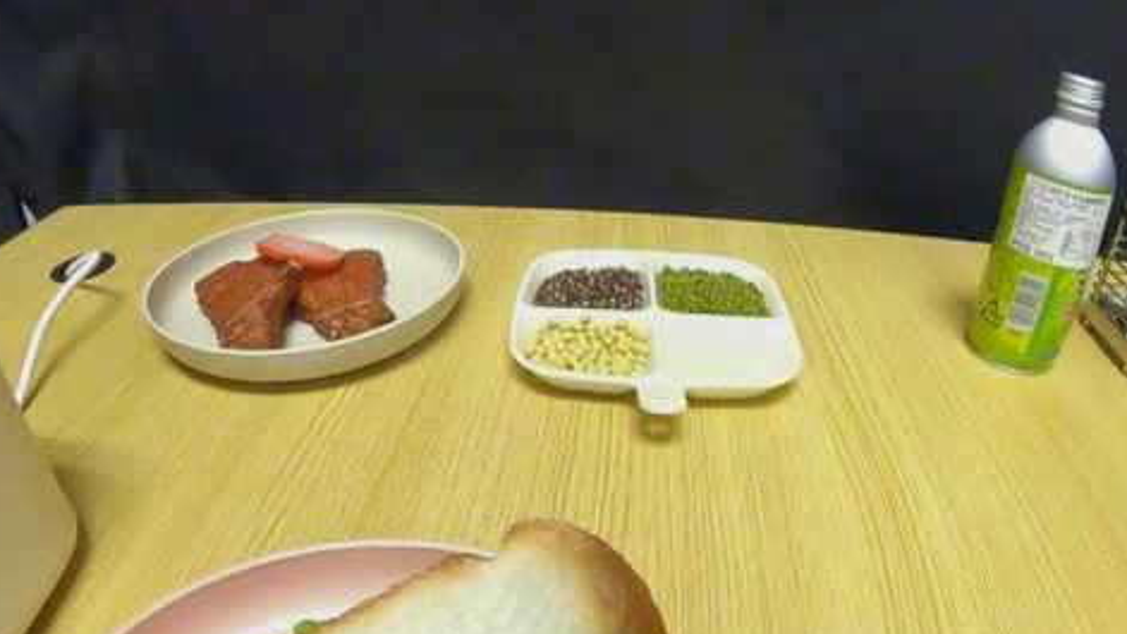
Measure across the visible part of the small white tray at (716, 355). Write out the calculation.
True span ≈ 17.3 cm
Edge pixels: (511, 326), (798, 338)
Apparent span = √((798 − 511)² + (338 − 326)²) = 287 px
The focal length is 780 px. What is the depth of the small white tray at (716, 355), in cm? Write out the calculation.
Distance from the camera = focal length × true span / apparent span = 780 × 17.3 / 287 = 47.0 cm
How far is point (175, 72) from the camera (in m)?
0.797
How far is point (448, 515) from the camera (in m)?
0.333
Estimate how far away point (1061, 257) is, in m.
0.373
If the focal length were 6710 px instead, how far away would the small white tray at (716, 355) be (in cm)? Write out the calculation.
Distance from the camera = focal length × true span / apparent span = 6710 × 17.3 / 287 = 404.5 cm
